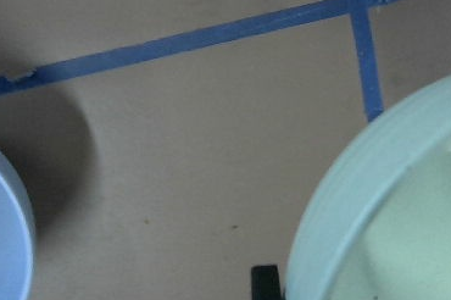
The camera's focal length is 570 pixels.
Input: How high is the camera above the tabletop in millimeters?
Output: 302 millimeters
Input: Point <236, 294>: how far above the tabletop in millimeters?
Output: 0 millimeters
